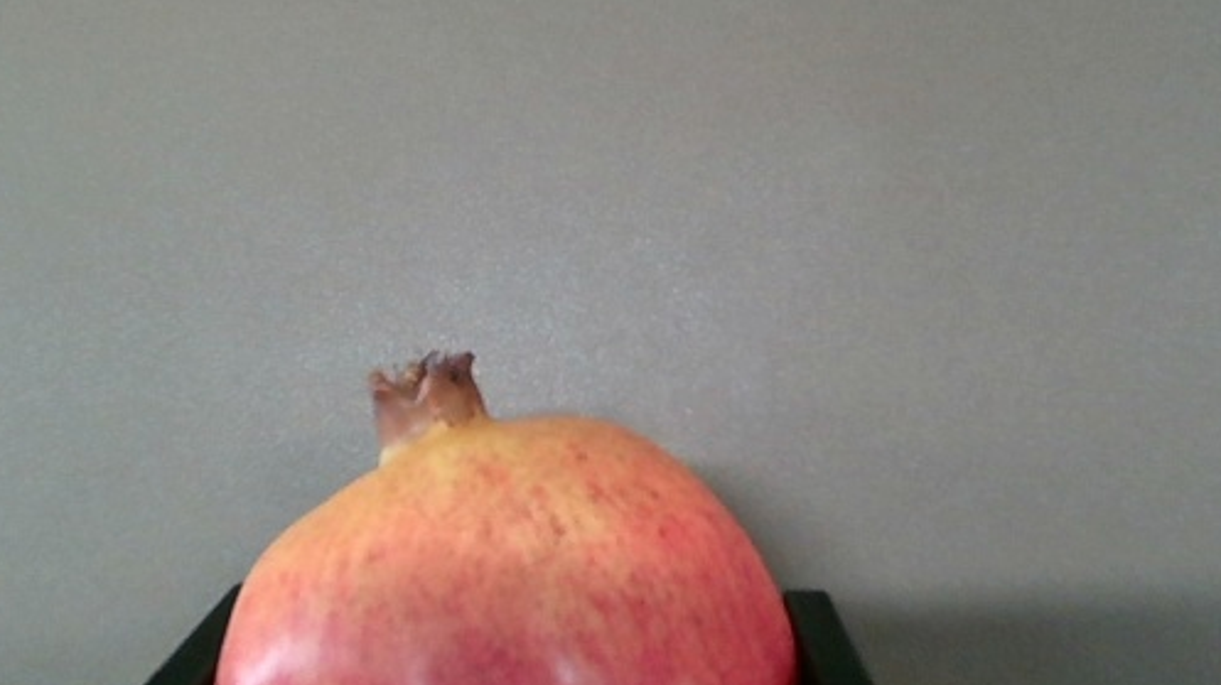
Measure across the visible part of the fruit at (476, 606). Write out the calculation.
Actual size ≈ 7.2 cm
Endpoints: (237, 606), (782, 606)
Size in pixels = 782 - 237 = 545 px
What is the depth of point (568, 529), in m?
0.116
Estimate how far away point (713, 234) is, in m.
0.189
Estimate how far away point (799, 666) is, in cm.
12.8
